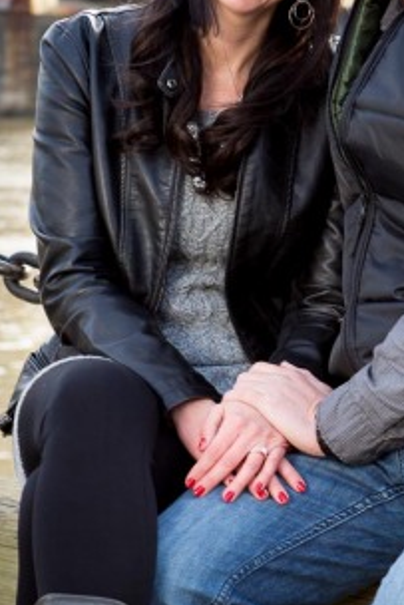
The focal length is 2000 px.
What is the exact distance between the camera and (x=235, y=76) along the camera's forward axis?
2.15 meters

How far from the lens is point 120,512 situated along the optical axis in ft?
5.79

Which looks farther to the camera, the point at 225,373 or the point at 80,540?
the point at 225,373

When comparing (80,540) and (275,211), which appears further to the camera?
(275,211)

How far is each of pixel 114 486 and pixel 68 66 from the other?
53 cm

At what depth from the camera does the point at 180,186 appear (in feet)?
6.82

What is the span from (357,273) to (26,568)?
1.42 feet

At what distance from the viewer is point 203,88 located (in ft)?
7.01

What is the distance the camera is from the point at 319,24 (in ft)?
7.13

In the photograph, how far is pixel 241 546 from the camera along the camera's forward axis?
1.79 m

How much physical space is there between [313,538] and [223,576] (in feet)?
0.31

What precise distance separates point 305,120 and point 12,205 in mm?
13405

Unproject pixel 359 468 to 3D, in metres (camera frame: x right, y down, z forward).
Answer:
(0.15, 0.16, 1.87)

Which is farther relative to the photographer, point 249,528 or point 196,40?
point 196,40

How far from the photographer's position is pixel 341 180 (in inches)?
77.8

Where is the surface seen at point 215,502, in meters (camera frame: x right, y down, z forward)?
(0.01, 0.19, 1.85)

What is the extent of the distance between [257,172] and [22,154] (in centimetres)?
1992

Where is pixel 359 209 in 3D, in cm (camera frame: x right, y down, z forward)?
(15, -9, 196)

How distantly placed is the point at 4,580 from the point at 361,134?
0.61 metres

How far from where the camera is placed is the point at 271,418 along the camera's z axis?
189 centimetres

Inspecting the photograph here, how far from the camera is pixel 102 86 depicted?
6.89ft
